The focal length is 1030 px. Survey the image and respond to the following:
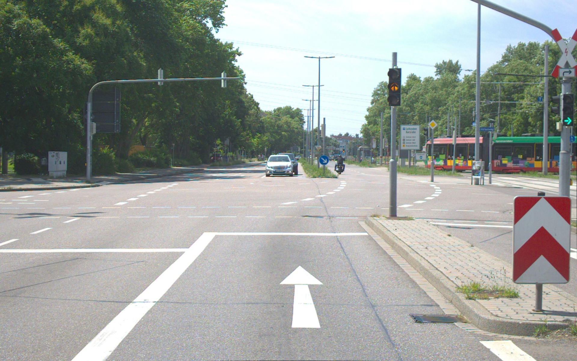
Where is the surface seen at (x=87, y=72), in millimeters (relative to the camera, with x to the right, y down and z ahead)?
(-10628, -5539, 54917)

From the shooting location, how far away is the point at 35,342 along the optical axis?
8.26 meters

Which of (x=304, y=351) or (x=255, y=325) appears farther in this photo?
(x=255, y=325)

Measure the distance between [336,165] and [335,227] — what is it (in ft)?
147

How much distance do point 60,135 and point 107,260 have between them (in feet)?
150

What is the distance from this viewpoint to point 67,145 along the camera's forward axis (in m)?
59.2

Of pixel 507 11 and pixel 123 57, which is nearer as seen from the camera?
pixel 507 11

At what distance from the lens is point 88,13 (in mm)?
57128

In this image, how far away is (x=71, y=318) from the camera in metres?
9.46

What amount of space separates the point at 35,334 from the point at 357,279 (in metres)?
4.78

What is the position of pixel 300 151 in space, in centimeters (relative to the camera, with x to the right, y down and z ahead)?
(91, -169, 6889)

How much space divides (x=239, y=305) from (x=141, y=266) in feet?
12.3

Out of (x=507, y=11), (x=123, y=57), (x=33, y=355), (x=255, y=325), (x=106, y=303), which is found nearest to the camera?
(x=33, y=355)

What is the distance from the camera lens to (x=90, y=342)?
8.21 meters

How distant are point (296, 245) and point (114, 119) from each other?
47.8 m

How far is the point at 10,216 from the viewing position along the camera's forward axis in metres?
24.8

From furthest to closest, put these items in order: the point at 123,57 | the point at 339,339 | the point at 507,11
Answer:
1. the point at 123,57
2. the point at 507,11
3. the point at 339,339

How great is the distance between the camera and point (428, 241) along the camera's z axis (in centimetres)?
1623

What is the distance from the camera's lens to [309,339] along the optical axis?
8424 mm

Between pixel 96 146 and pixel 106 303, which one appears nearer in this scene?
pixel 106 303

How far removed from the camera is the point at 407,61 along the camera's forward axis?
22.1 m

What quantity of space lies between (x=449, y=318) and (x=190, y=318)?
2398mm

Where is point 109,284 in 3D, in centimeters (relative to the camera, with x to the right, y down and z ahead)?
(-204, 123, 1188)
